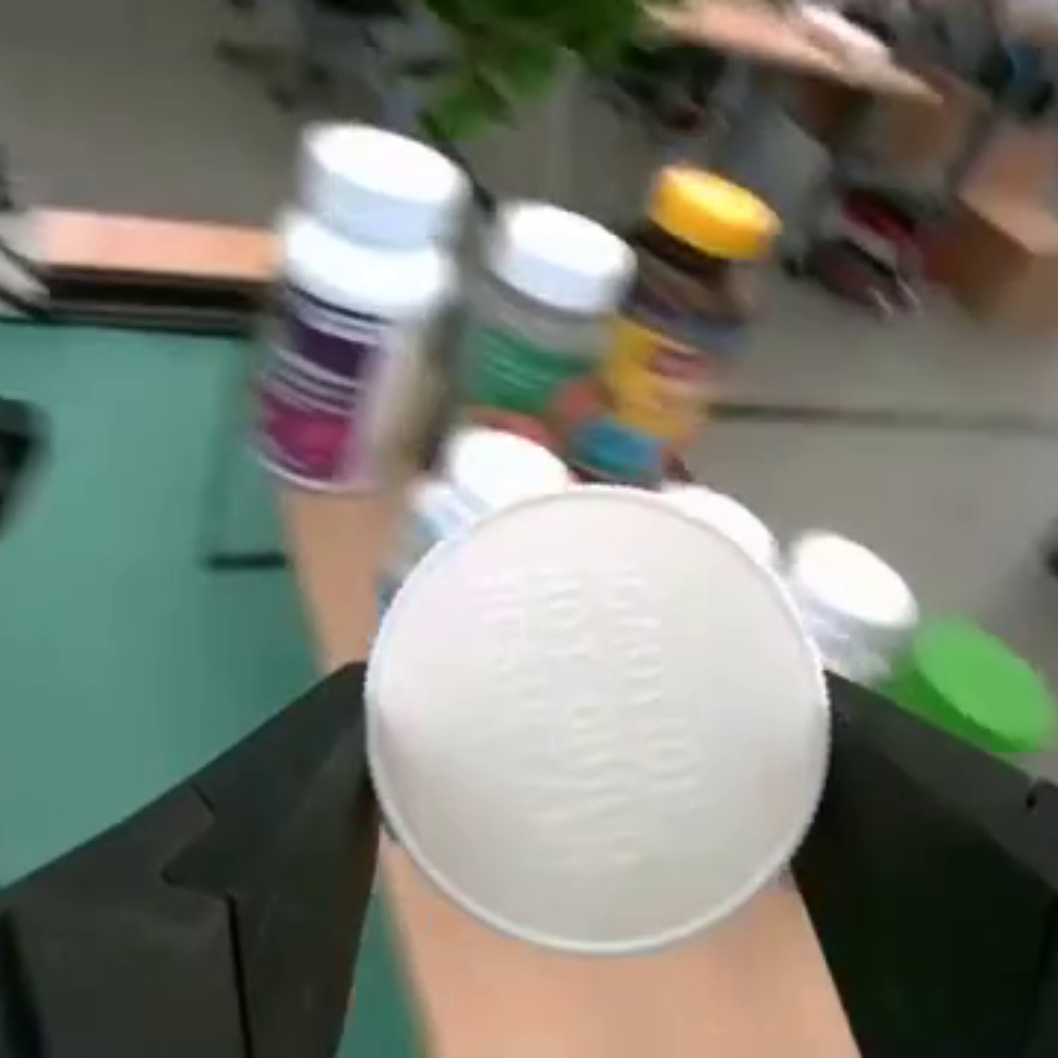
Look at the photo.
(1) Give me the width of the white cap near 562,260, please. (Unit: millimeters) A rough figure will do.
Solution: 52 mm.
(2) i need the depth for the yellow cap near 703,207
(Unit: millimeters) A rough figure will do.
Solution: 373 mm.
(3) Give me the depth of the white cap near 562,260. (Unit: millimeters) A rough figure will do.
Solution: 350 mm.
